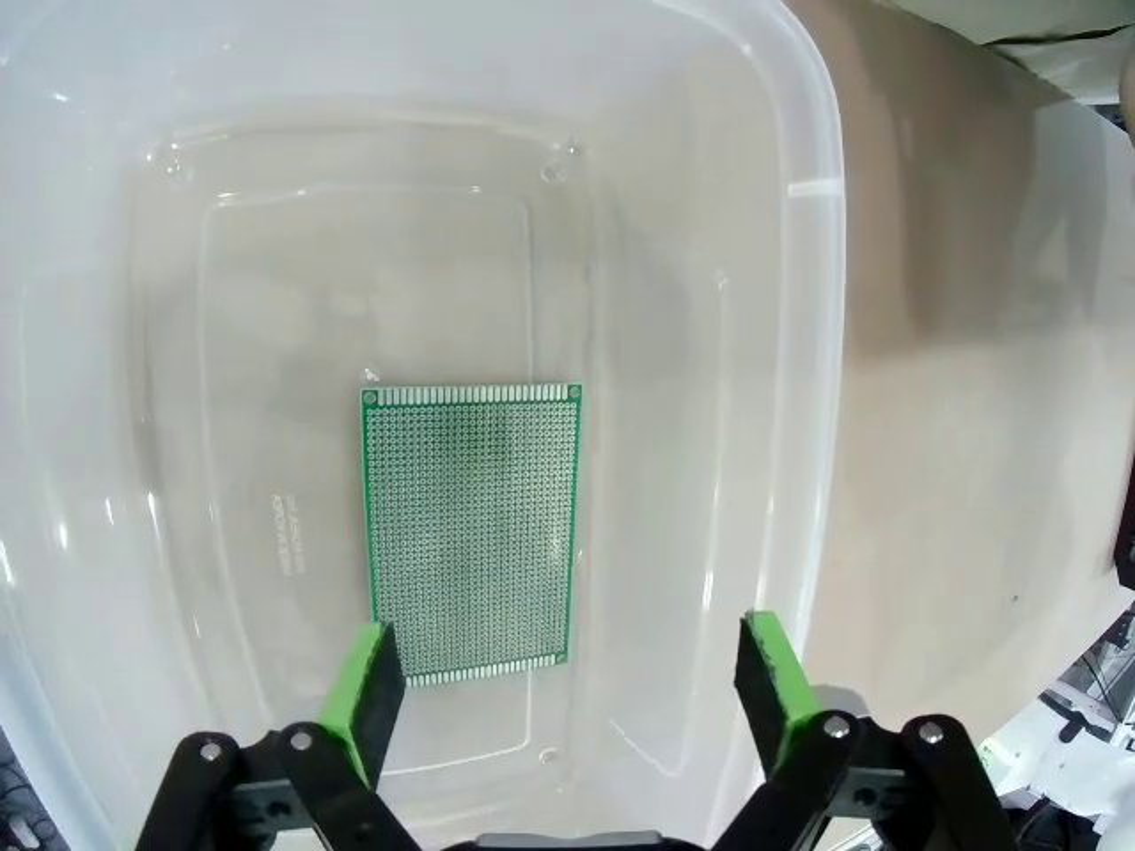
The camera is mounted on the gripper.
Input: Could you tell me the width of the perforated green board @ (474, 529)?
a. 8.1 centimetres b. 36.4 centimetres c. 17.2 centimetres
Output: a. 8.1 centimetres
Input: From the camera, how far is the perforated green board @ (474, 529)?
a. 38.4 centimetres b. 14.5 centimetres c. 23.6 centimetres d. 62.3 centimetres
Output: c. 23.6 centimetres
